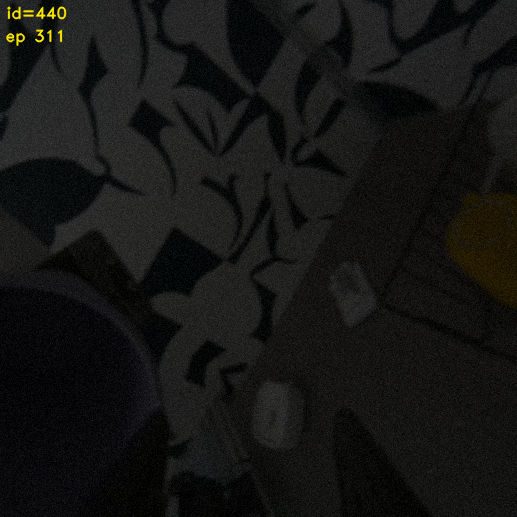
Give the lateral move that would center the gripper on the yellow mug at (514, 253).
24 centimeters to the right
